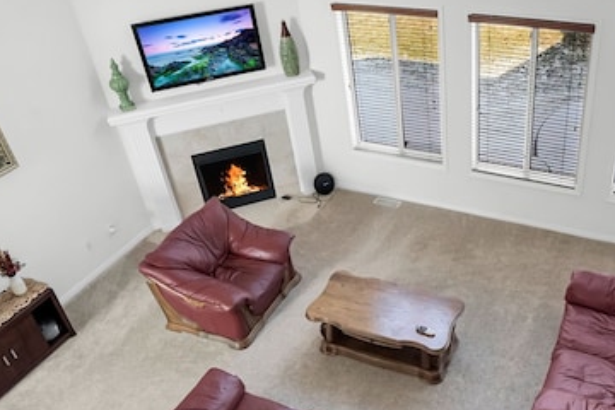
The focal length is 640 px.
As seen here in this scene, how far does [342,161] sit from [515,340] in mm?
2963

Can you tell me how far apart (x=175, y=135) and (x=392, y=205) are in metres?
2.50

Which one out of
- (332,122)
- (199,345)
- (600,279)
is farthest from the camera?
(332,122)

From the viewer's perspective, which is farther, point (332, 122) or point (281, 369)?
point (332, 122)

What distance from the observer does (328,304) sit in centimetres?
521

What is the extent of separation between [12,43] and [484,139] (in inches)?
179

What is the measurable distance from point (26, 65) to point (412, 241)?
4.06 meters

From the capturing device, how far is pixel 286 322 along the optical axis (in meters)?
5.81

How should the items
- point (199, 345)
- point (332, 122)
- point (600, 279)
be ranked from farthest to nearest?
point (332, 122)
point (199, 345)
point (600, 279)

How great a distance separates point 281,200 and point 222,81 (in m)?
1.59

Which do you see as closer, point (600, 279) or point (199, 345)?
point (600, 279)

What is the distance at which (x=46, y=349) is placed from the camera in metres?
5.85

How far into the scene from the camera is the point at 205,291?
538 centimetres

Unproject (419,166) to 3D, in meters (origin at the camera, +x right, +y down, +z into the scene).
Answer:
(1.21, -0.41, 6.86)

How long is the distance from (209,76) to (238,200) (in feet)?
5.07

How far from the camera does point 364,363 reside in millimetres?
5267

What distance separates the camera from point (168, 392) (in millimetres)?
5355

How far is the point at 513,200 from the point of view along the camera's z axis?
6.51 metres

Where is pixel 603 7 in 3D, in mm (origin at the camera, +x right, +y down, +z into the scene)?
(2366, -1574, 5058)

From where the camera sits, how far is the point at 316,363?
5.37 metres

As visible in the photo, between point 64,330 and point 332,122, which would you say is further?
point 332,122

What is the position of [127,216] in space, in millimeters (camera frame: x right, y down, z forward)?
(-1996, 123, 7085)

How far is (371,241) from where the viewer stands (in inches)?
262
